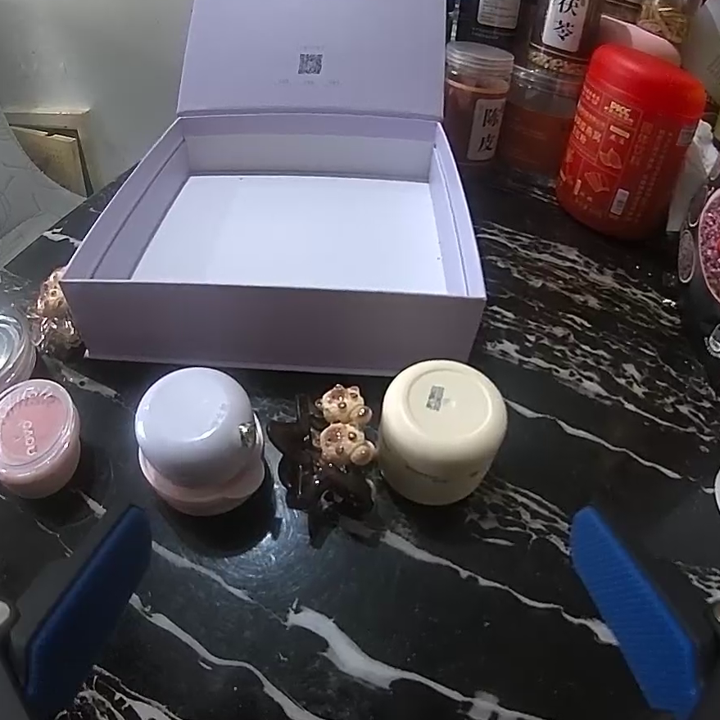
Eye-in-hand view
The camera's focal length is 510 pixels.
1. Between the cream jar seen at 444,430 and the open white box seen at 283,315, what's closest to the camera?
the cream jar
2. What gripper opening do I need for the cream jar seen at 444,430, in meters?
0.050 meters
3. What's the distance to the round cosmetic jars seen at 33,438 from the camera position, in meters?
0.196 meters
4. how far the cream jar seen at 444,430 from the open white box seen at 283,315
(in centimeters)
9.9 centimeters
